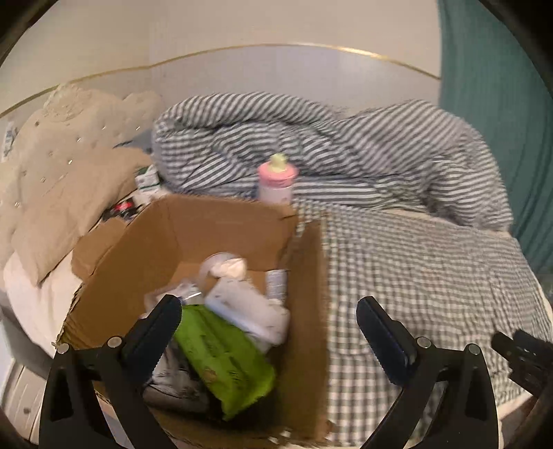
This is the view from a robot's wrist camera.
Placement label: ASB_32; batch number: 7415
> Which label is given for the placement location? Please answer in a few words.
ASB_32
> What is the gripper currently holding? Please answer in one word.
Nothing
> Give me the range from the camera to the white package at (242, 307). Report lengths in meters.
About 0.249m
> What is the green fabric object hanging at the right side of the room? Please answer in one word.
Curtain
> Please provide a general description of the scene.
The photo shows a bedroom in which an open cardboard box of assorted items stands in front of a bed with striped bedding. A pillow lies on the left side of the bed, and a green curtain hangs on the right. Dark gripper fingers are visible along the lower part of the view.
